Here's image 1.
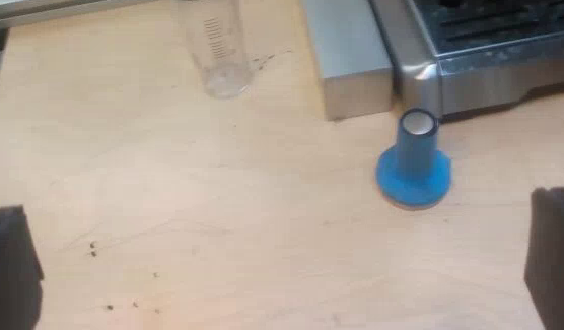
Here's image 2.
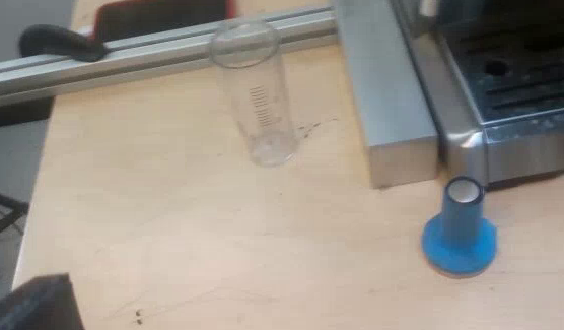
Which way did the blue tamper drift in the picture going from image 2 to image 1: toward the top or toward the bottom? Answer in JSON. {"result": "toward the top"}
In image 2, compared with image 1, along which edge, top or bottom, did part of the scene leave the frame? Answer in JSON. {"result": "bottom"}
